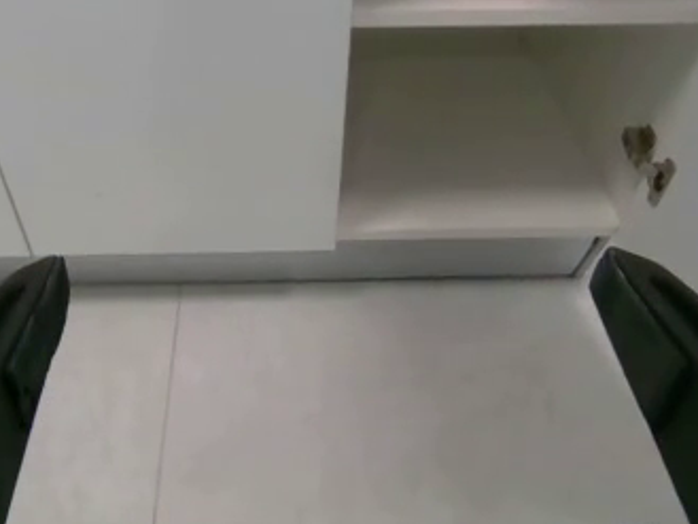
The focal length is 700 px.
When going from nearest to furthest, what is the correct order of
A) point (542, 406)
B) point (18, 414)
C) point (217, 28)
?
point (18, 414)
point (217, 28)
point (542, 406)

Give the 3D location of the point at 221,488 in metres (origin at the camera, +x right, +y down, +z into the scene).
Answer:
(-0.144, 0.257, 0.756)

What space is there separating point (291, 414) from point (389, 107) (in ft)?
1.68

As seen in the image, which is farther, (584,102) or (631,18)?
(584,102)

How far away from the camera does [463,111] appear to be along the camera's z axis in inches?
43.06

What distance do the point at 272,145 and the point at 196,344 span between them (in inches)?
11.47

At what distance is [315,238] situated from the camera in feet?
2.87

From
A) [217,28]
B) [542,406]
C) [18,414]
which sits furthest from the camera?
[542,406]

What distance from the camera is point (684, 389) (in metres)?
0.11

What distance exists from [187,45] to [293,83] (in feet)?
0.37

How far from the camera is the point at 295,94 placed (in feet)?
2.40

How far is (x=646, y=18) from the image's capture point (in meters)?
0.74

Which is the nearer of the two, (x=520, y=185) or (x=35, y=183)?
(x=35, y=183)

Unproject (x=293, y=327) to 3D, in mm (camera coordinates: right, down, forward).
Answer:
(-75, 89, 927)

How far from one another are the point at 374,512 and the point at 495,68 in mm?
755

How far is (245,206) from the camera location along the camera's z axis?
828 millimetres

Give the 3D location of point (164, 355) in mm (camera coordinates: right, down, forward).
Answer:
(-241, 121, 877)

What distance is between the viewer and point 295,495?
0.76 metres

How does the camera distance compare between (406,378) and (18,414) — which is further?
(406,378)

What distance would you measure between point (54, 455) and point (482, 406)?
0.52 metres

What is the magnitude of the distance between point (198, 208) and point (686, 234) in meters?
0.56

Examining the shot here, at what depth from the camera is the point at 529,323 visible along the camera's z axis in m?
0.96

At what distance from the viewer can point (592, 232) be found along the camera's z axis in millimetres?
943
